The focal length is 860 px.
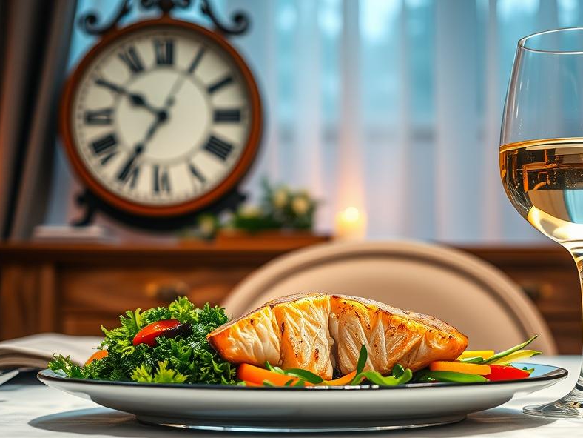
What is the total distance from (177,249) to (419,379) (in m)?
1.64

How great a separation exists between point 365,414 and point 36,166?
233 centimetres

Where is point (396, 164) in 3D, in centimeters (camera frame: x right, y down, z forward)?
(33, -17, 268)

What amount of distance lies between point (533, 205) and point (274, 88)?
2.20 m

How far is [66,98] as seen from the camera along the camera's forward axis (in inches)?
97.1

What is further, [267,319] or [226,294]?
[226,294]

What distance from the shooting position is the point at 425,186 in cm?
271

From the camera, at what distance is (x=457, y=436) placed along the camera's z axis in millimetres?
420

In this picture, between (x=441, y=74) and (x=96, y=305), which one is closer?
(x=96, y=305)

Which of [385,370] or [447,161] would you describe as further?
[447,161]

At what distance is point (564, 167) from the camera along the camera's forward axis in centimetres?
52

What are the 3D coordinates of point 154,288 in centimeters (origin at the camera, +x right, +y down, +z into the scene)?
(-33, 17, 212)

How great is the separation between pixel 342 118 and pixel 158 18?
62 cm

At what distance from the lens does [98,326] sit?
212 centimetres

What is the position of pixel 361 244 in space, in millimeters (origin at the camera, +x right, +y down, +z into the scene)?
(99, 36, 1214)

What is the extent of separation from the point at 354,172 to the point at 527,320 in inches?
62.9

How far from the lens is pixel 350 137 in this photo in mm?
2656

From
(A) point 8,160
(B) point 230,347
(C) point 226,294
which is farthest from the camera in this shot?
(A) point 8,160

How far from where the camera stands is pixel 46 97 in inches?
103

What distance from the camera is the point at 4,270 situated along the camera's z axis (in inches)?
85.6

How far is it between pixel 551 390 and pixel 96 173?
1.96 meters

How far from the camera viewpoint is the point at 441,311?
116 centimetres

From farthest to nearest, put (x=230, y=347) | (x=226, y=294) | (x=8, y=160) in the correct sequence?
(x=8, y=160) > (x=226, y=294) > (x=230, y=347)
